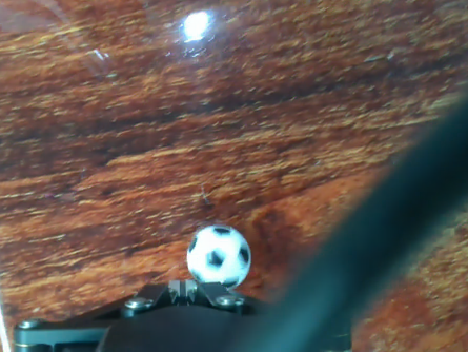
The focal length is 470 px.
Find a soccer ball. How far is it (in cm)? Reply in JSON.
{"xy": [220, 252], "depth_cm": 27.0}
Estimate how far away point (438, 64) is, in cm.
28.9
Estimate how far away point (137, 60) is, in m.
0.294
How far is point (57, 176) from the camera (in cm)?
29.1
